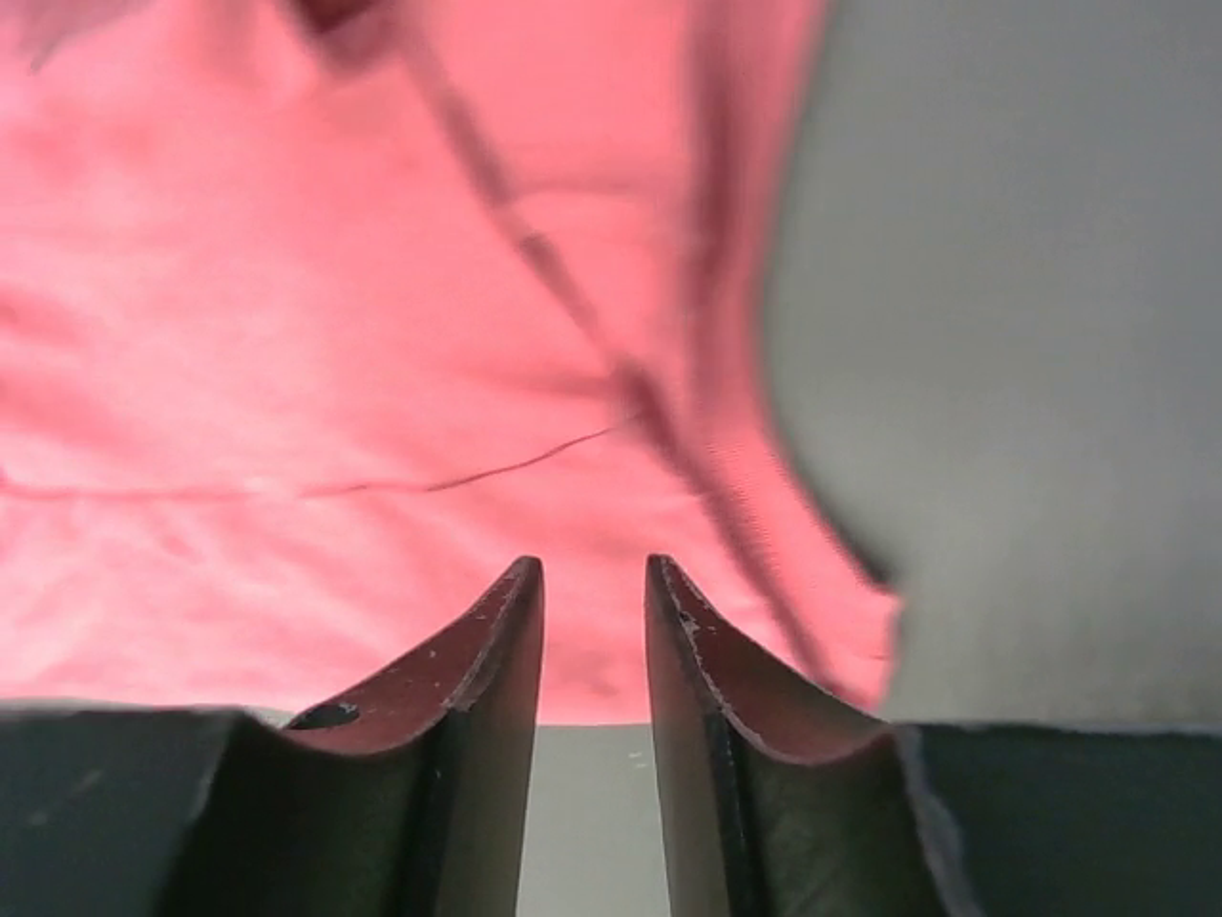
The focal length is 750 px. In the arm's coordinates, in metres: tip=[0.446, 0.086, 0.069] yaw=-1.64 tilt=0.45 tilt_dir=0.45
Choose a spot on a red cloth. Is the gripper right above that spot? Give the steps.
Red cloth: pixel (375, 295)
Going straight down, the gripper lands at: (635, 465)
Offset right in the picture ≈ -0.065 m
Offset up in the picture ≈ 0.039 m
Picture right, in the arm's axes = (cos(yaw), sin(yaw)) = (cos(-1.64), sin(-1.64)) = (-0.069, -0.998)
Picture up, in the arm's axes = (-sin(yaw), cos(yaw)) = (0.998, -0.069)
Move = offset right × picture right + offset up × picture up = -0.065 × (-0.069, -0.998) + 0.039 × (0.998, -0.069) = (0.043, 0.062) m
Goal = tip + move = (0.446, 0.086) + (0.043, 0.062) = (0.489, 0.148) m
Distance to move = √(0.043² + 0.062²) = 0.075 m
Lined up (within 0.02 m)? 0.075 ≥ 0.02, so no
